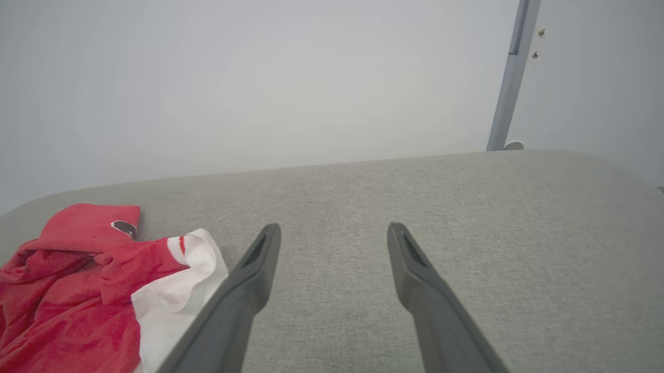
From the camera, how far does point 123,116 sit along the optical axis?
0.55 m

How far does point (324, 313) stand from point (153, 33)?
0.55m

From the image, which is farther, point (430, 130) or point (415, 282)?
point (430, 130)

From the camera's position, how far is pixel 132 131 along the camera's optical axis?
1.860ft

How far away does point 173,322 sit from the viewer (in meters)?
0.20

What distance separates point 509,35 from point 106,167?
897 millimetres

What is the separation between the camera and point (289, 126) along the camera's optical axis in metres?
0.56

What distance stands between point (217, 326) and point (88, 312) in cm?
25.8

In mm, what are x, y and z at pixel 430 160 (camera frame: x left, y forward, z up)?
(-147, 398, 39)

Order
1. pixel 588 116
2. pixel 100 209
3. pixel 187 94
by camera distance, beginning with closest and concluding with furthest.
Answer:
pixel 100 209 < pixel 187 94 < pixel 588 116

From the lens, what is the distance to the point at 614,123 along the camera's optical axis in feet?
1.96

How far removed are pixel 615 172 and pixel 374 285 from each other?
36.7 centimetres

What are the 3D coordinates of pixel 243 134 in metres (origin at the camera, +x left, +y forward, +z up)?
(0.189, 0.566, 0.111)

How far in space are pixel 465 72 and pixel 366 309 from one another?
470 mm

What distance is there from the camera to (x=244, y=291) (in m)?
0.08

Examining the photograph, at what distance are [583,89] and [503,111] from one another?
171 millimetres

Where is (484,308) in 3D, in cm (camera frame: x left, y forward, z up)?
(-11.8, 20.6, -9.5)

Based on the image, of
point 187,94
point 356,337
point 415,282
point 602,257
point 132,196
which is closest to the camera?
point 415,282

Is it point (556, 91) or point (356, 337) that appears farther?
point (556, 91)

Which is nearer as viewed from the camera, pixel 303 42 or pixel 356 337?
pixel 356 337

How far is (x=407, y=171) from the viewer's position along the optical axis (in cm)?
37.5

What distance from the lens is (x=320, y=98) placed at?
0.52 meters

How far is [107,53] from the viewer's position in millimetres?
476
